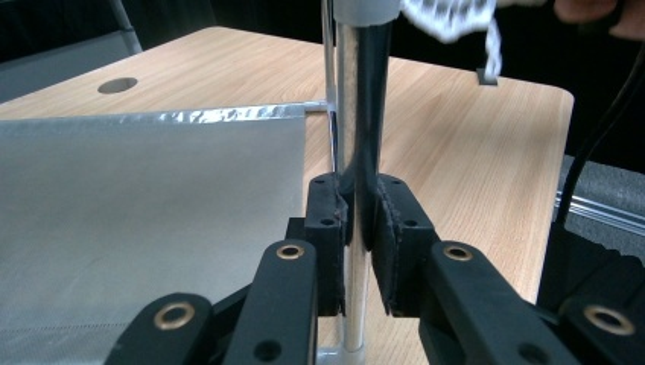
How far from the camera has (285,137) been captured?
0.325 meters

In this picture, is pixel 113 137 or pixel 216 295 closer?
pixel 216 295

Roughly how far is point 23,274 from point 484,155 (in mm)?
359

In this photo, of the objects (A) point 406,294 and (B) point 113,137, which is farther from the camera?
(B) point 113,137

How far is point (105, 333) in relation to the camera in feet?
0.603

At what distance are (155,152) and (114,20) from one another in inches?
60.09

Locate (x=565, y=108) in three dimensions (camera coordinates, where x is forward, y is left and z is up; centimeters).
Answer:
(34.4, -25.7, 7.7)

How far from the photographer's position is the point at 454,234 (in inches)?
8.86

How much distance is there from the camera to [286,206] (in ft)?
0.831

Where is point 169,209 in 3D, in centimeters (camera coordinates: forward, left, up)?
(25.7, 11.8, -2.1)

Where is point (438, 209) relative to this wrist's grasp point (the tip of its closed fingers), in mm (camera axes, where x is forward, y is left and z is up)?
(131, -76, -13)

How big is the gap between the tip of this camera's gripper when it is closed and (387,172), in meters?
0.172

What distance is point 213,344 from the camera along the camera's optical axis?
58mm

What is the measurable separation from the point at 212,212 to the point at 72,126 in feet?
0.769

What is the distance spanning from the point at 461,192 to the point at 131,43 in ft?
5.594

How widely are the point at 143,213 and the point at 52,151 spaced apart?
6.28 inches

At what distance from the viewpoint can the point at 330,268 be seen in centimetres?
8.1

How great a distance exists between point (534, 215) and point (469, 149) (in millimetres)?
84

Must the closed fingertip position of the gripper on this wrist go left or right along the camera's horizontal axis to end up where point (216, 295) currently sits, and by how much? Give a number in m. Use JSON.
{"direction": "left", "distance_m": 0.074}

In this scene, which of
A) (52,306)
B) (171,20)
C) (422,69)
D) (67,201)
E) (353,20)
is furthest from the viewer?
(171,20)

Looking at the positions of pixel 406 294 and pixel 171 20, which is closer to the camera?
pixel 406 294

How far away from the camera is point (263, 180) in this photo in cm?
27.8

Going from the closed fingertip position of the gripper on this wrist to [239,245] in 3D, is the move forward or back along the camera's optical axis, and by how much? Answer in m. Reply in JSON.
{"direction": "forward", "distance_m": 0.114}

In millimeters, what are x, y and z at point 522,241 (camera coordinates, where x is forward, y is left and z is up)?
(218, -134, -39)

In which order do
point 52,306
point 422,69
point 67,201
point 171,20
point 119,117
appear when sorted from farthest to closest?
point 171,20 > point 422,69 > point 119,117 > point 67,201 > point 52,306

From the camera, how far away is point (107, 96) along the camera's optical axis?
0.414 metres

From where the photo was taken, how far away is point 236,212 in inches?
9.89
